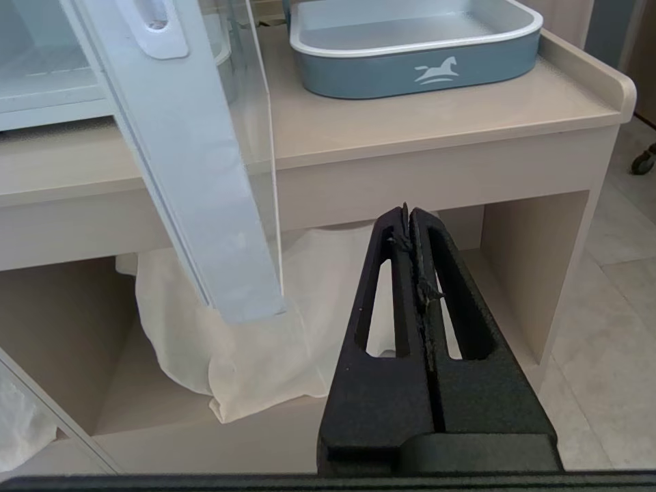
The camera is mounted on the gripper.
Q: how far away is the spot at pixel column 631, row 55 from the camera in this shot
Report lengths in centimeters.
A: 207.2 cm
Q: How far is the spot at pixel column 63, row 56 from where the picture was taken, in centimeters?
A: 65.1 cm
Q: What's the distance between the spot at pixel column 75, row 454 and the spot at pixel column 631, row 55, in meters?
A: 2.684 m
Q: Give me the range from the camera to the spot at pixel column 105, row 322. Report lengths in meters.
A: 0.907 m
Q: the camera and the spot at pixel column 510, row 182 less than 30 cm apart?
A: no
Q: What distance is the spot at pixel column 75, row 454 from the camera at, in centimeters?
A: 83.9 cm
